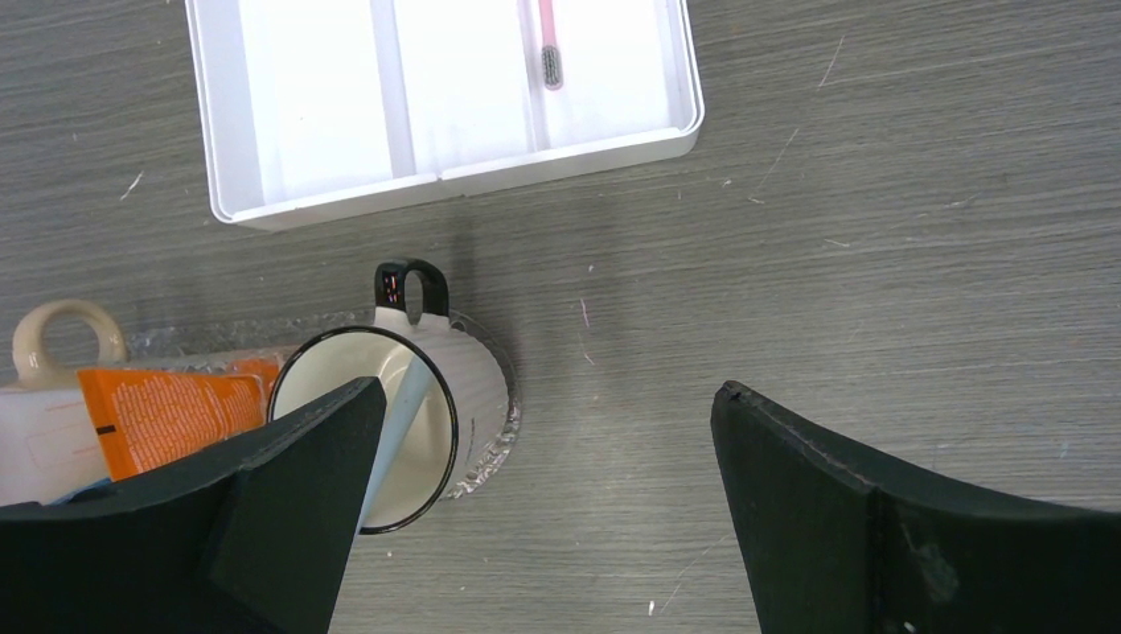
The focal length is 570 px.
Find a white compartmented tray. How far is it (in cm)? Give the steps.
Position in the image: (317, 119)
Edges: (201, 115), (703, 115)
Apparent size = 703 - 201 = 502 px
Actual size ≈ 27.7 cm
Distance from the camera = focal length × actual size / apparent size = 570 × 27.7 / 502 = 31.5 cm
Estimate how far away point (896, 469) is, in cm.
8.7
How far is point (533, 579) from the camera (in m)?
0.33
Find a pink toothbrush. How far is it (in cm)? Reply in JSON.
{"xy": [546, 40], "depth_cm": 32.3}
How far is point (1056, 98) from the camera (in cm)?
28.2
